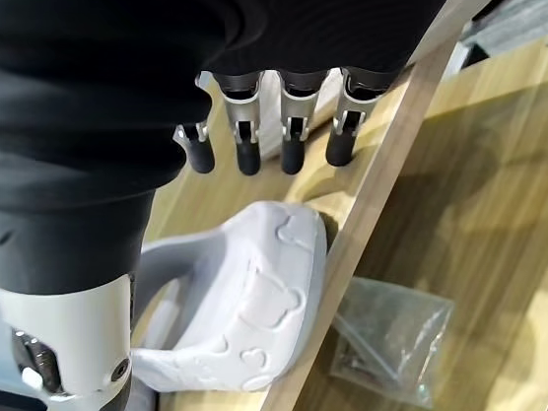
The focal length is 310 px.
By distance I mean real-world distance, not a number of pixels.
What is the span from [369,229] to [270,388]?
8.6 cm

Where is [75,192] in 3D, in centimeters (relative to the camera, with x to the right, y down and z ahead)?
(-3.3, -0.2, 5.2)

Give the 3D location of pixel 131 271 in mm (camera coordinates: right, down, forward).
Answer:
(-33, 15, 72)

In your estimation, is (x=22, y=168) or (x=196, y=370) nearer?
(x=22, y=168)

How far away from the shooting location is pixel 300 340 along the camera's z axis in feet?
0.38

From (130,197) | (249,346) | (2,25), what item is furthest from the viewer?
(249,346)

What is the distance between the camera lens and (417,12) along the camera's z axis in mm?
66

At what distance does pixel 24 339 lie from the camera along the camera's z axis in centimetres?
6.6

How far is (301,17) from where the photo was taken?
0.205 feet

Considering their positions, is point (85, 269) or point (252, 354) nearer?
point (85, 269)

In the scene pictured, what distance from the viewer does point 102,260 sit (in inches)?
2.50

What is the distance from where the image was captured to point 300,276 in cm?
11.7

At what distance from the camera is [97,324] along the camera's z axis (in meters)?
0.07

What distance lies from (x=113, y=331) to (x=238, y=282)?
5.8 centimetres

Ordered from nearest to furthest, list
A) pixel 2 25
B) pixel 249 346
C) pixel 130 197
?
1. pixel 2 25
2. pixel 130 197
3. pixel 249 346

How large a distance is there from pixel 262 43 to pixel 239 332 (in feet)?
0.31

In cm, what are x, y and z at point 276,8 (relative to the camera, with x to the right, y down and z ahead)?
(0.0, -3.6, 6.0)

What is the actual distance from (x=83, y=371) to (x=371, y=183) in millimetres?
137

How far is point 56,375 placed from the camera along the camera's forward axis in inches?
2.81

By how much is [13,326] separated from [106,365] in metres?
0.02

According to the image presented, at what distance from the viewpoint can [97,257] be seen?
0.06 meters

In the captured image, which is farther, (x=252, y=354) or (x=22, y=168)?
(x=252, y=354)

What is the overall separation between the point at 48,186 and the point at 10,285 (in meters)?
0.03
